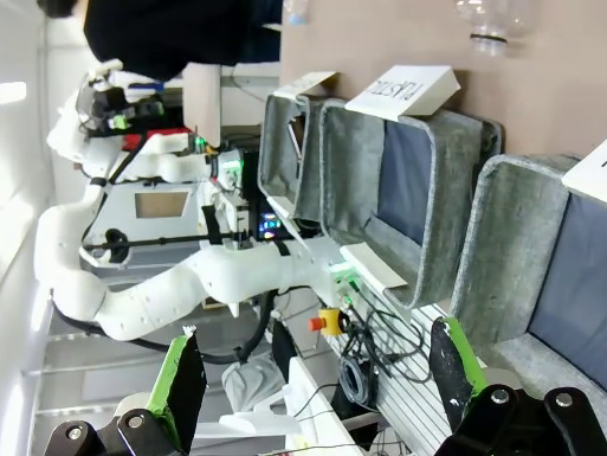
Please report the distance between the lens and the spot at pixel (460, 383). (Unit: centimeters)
about 11.2 centimetres
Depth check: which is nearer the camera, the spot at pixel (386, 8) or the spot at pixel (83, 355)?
the spot at pixel (386, 8)
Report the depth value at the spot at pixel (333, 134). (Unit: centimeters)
about 67.4 centimetres
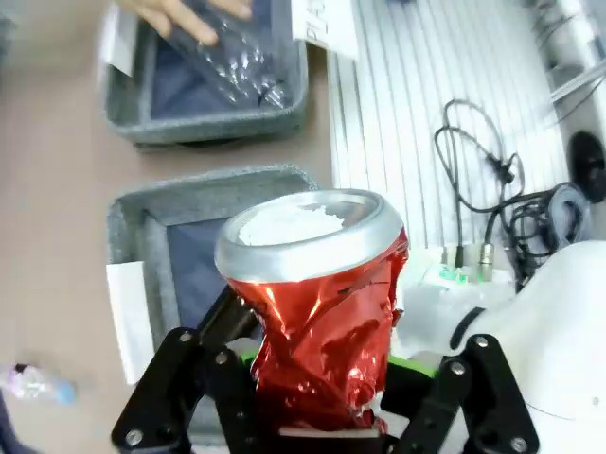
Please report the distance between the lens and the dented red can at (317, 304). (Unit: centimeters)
about 9.4 centimetres
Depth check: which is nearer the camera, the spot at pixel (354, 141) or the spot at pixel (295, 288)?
the spot at pixel (295, 288)
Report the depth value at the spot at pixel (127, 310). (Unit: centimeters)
about 32.5 centimetres
